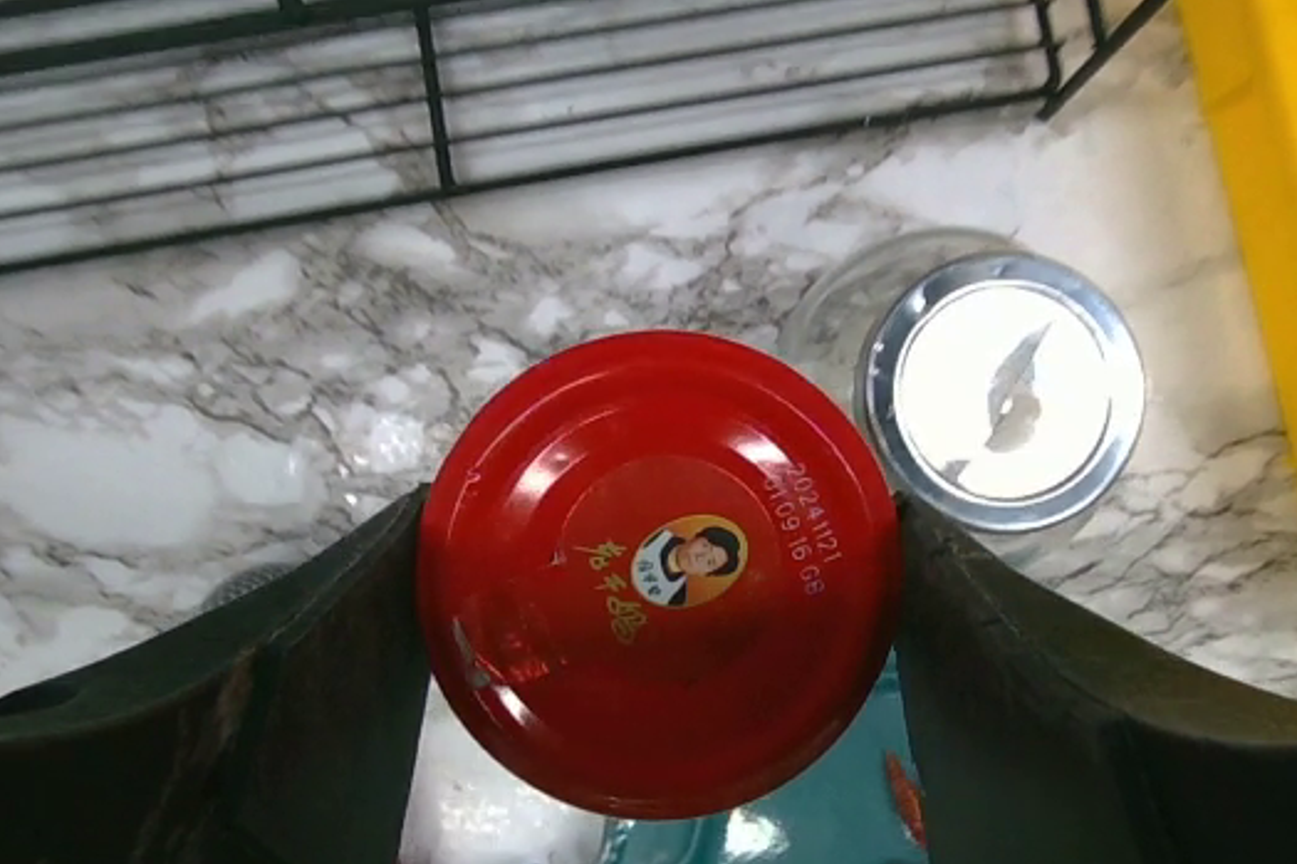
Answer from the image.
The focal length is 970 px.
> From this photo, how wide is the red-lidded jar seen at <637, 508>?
63 millimeters.
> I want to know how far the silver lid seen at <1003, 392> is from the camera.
237 millimeters.
